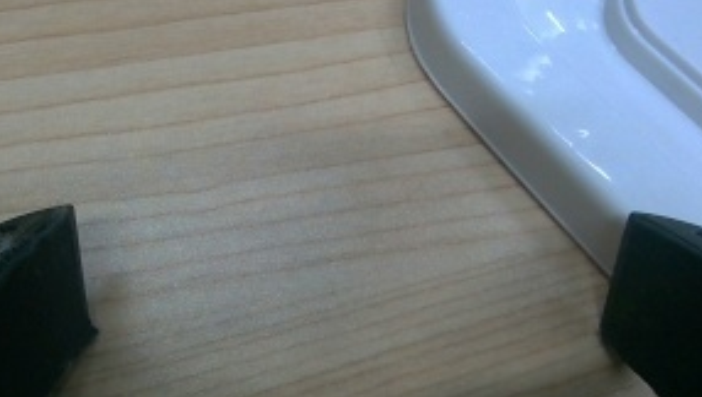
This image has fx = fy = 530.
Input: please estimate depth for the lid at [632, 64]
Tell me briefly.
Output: Roughly 13 cm.
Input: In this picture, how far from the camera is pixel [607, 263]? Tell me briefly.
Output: Somewhere near 11 cm.
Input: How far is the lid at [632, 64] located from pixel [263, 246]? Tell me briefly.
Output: Roughly 9 cm.
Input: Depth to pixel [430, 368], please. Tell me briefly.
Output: Roughly 10 cm from the viewpoint.
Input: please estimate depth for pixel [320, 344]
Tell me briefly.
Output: 10 cm from the camera.
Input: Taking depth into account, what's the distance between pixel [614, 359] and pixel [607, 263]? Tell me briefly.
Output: Just about 2 cm.
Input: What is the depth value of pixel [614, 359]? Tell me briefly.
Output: The camera is 10 cm from pixel [614, 359].
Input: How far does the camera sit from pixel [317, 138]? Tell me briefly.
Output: The camera is 12 cm from pixel [317, 138].
